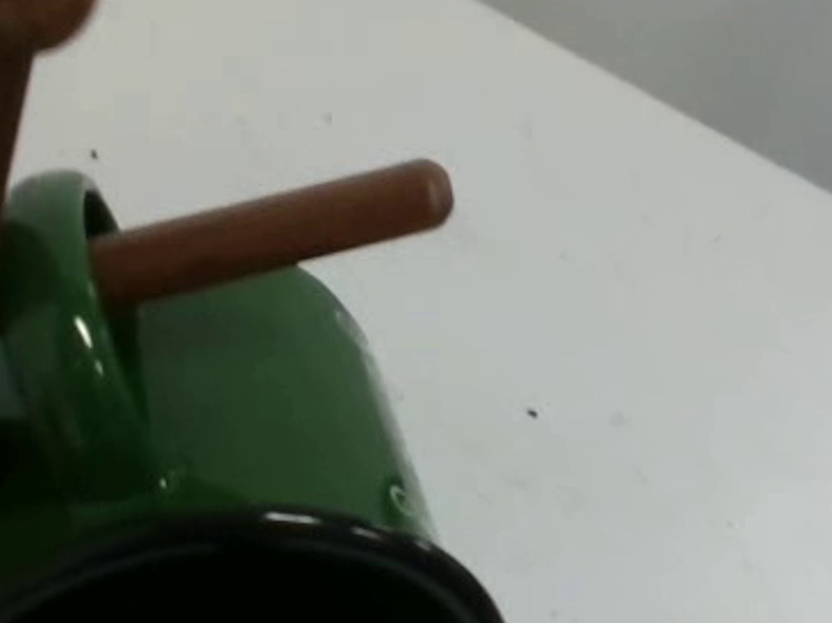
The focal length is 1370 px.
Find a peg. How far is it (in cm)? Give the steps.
Position in the image: (278, 221)
Endpoints: (97, 275), (451, 189)
Size in pixels = √((451 − 97)² + (275 − 189)²) = 364 px
True size ≈ 4.7 cm
Distance from the camera = focal length × true size ÷ size in pixels = 1370 × 4.7 ÷ 364 = 17.7 cm
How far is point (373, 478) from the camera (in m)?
0.20
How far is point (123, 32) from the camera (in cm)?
46.3
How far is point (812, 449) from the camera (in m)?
0.45
